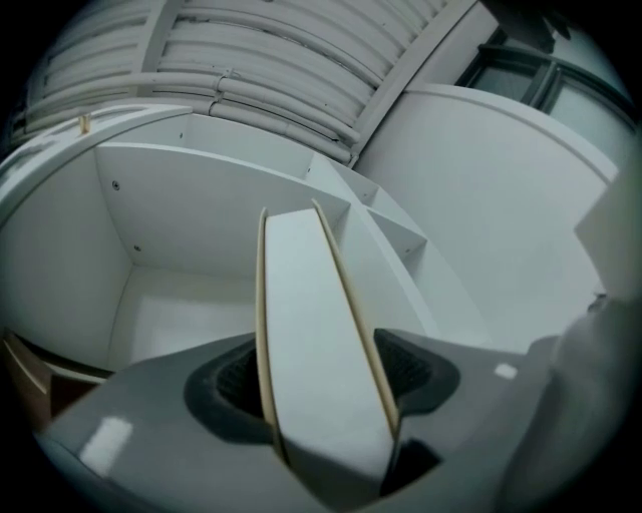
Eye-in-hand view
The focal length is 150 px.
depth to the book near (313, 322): 6.5 cm.
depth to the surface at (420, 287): 37.7 cm.
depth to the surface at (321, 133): 115.0 cm.
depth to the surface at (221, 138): 31.4 cm.
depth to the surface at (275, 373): 5.0 cm.
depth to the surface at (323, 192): 21.5 cm.
